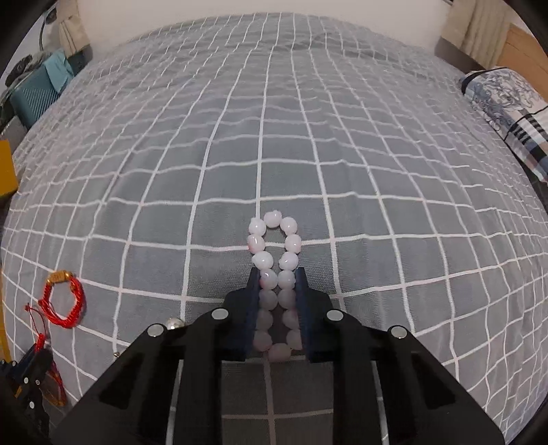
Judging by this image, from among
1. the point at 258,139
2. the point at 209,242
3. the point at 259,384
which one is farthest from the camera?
the point at 258,139

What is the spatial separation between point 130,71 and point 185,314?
0.672 meters

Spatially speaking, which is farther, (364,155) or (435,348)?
(364,155)

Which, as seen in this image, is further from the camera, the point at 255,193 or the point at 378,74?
the point at 378,74

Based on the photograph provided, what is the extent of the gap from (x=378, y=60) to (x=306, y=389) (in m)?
0.720

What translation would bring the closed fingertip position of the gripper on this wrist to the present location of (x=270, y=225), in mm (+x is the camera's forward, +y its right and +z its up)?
(9, -7, 35)

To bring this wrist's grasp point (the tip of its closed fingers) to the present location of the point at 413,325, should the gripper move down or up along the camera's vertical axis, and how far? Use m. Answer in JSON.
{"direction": "down", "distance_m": 0.031}

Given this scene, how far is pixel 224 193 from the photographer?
15.4 cm

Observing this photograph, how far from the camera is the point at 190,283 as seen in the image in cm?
11.7

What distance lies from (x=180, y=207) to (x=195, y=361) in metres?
0.120

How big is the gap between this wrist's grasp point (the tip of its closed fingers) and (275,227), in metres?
0.035

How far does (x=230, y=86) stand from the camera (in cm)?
27.3

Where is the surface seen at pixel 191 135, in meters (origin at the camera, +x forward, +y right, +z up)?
(0.194, -0.093, 0.092)

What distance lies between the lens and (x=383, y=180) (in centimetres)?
17.0

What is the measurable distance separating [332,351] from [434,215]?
0.161m

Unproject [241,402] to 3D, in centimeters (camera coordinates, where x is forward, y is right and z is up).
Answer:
(8.3, -2.1, -9.8)

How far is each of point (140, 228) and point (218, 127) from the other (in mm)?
133

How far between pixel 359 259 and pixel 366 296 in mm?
25

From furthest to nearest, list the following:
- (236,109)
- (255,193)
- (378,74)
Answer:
(378,74) → (236,109) → (255,193)

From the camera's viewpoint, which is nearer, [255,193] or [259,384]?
[259,384]

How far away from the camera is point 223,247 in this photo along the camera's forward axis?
0.131m

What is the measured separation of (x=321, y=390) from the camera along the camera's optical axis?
0.088m

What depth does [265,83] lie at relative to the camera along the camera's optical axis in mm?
282

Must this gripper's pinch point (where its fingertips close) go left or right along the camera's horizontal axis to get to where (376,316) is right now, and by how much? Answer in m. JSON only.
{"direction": "right", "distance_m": 0.058}

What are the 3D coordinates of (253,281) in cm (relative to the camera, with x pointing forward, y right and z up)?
(10.3, -1.3, -3.0)

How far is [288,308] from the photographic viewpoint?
11.2 cm

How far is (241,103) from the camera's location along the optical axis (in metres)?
0.236
